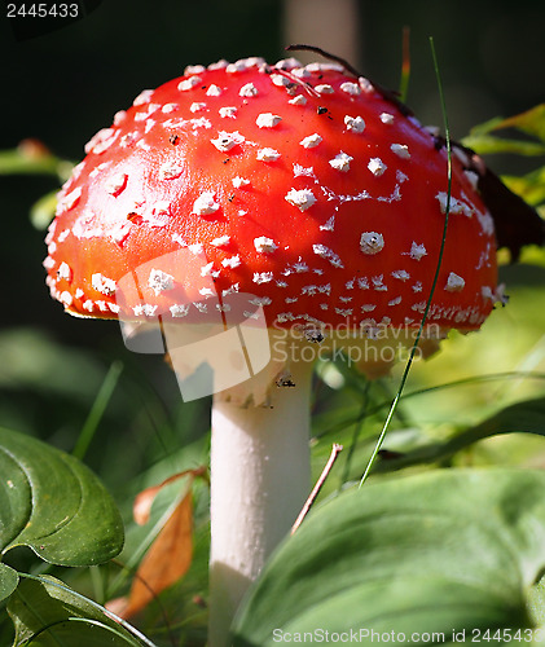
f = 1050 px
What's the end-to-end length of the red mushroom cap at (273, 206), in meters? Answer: 0.100 m
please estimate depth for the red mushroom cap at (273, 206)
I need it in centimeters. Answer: 23.8 cm
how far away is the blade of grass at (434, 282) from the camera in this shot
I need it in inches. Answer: 9.5 in
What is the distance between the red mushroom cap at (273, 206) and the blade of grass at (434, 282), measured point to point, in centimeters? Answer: 4.1 cm
